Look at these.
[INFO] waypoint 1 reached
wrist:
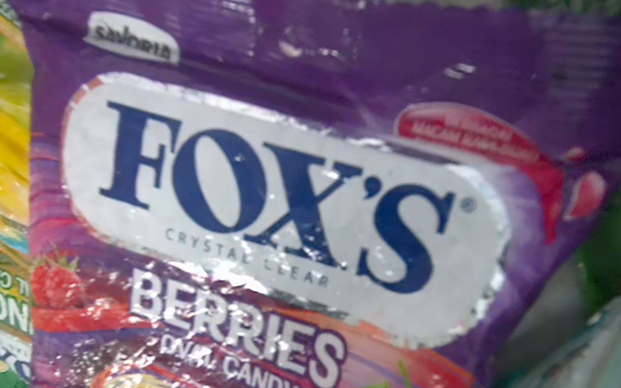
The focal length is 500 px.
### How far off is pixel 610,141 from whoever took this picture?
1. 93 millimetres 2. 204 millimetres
1

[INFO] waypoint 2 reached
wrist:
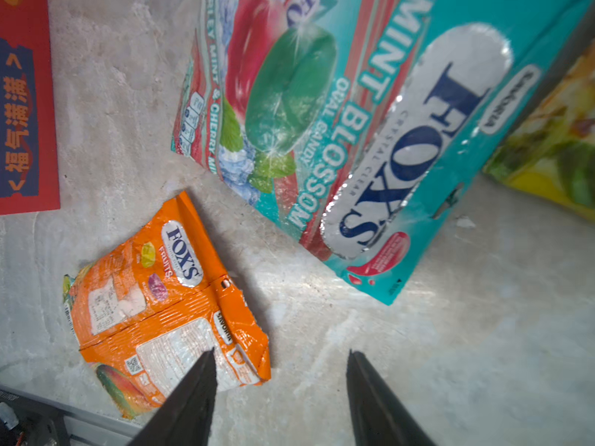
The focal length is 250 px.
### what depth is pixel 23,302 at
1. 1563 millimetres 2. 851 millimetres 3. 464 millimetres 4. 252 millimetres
4

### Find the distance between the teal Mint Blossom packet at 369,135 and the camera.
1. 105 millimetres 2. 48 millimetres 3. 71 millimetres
1

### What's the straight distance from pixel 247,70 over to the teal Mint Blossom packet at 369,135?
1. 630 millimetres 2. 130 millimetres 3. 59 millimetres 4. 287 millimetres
3

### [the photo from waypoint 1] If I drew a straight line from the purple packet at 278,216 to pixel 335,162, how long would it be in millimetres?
16 millimetres

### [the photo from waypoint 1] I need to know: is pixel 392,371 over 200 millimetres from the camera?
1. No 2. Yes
1

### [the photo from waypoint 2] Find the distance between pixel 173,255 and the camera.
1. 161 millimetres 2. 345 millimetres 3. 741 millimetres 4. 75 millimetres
1

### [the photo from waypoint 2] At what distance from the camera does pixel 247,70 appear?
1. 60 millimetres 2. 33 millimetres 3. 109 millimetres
3

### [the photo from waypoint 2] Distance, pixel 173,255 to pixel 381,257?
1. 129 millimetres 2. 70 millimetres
1

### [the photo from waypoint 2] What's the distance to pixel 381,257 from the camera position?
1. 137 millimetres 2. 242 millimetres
1

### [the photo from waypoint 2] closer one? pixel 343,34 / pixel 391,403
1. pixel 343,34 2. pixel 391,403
2

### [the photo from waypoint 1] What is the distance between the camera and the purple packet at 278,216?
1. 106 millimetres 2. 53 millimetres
1

